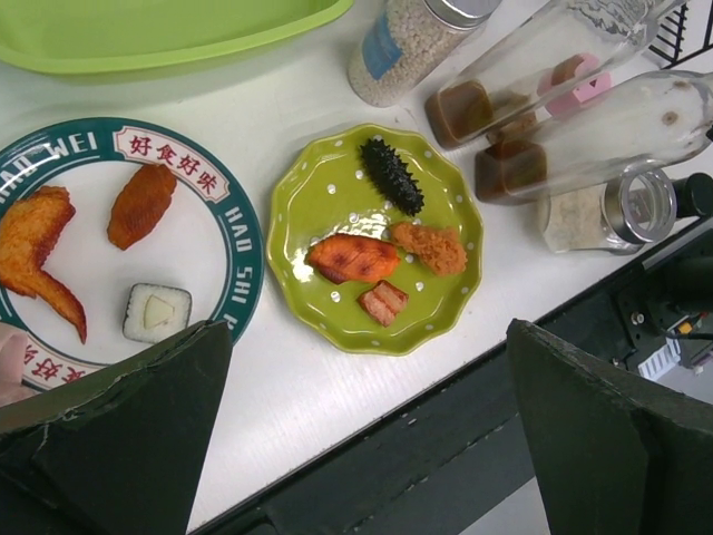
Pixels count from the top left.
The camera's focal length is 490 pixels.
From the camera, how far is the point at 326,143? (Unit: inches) ~15.6 inches
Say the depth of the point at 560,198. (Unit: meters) ~0.437 meters
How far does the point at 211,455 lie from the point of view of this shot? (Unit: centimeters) ~37.4 centimeters
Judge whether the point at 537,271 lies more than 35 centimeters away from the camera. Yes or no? Yes
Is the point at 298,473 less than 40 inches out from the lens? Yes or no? Yes
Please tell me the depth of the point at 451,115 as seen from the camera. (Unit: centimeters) ~41.9 centimeters
